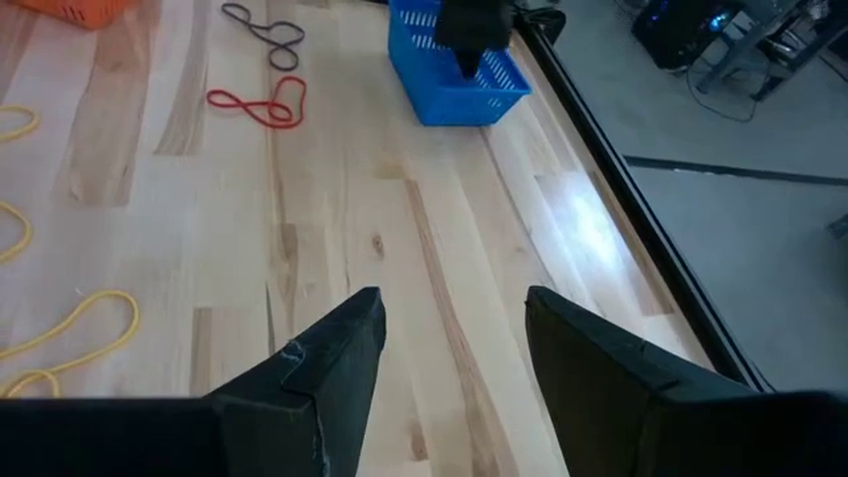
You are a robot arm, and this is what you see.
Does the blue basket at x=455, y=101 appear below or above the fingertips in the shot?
above
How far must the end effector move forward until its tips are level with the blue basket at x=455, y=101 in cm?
33.3 cm
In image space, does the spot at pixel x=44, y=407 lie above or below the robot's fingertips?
below
